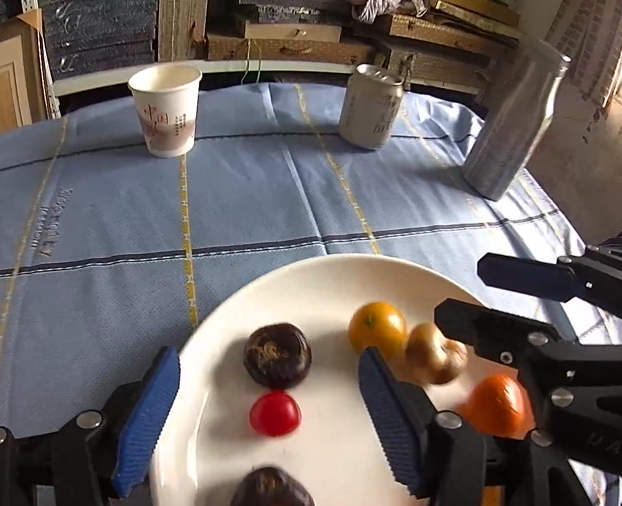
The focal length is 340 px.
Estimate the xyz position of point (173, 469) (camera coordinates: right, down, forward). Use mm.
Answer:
(-65, 107, 133)

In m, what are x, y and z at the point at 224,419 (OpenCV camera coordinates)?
(-0.047, 0.094, 0.172)

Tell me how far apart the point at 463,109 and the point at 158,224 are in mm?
522

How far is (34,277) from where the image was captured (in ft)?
0.680

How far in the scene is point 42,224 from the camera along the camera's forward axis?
24.0 cm

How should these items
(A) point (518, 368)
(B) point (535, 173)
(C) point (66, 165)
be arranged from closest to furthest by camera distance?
1. (A) point (518, 368)
2. (C) point (66, 165)
3. (B) point (535, 173)

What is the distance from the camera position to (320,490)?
0.522ft

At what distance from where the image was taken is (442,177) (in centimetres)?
39.6

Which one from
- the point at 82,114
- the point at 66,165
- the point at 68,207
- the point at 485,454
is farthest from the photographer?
the point at 82,114

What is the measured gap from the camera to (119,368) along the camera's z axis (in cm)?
18.5

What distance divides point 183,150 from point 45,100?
88.4 cm

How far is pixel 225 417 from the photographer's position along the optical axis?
17.2 cm

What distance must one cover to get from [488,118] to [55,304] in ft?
1.566

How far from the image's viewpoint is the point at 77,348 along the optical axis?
7.28 inches

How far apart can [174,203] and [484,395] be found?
0.288 metres

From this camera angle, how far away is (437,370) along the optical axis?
195 millimetres

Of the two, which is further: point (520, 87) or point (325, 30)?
point (325, 30)

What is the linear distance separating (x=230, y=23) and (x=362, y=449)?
131.2cm

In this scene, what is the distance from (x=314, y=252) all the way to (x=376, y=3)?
1065mm

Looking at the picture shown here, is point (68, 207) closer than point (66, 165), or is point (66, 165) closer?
point (68, 207)

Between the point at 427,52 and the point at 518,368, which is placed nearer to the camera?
the point at 518,368

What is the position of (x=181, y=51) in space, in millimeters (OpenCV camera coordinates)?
(-422, -706, 967)

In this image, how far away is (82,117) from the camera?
13.35 inches
